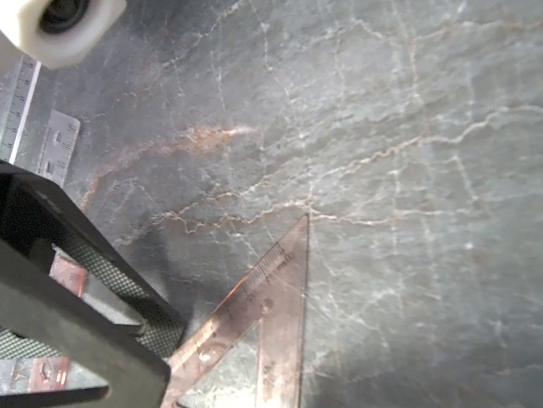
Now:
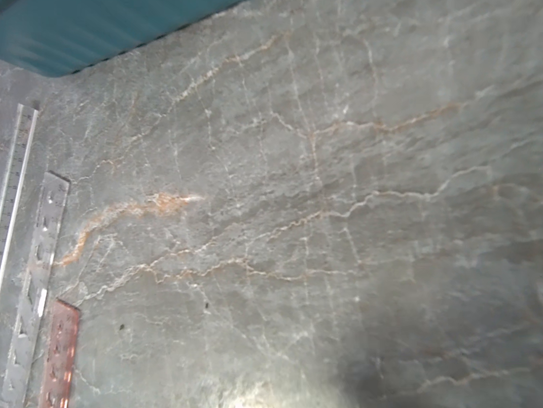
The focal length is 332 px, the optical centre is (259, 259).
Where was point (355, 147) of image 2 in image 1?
[474, 53]
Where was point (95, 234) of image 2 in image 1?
[110, 179]
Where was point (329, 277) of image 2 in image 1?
[428, 219]
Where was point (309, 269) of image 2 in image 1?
[400, 210]
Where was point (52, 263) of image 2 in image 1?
hidden
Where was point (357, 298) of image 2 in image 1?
[469, 245]
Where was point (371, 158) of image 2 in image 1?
[498, 65]
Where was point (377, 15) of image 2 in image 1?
out of view
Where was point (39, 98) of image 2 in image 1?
hidden
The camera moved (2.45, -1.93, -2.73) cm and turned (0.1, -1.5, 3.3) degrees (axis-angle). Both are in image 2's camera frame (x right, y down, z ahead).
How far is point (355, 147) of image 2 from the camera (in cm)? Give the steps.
In image 1: (474, 53)
Lens distortion: small, but non-square pixels can throw off triangulation
Estimated depth ≈ 11.7 cm
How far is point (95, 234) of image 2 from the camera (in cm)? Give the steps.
In image 1: (110, 179)
Lens distortion: small, but non-square pixels can throw off triangulation
Estimated depth ≈ 19.6 cm
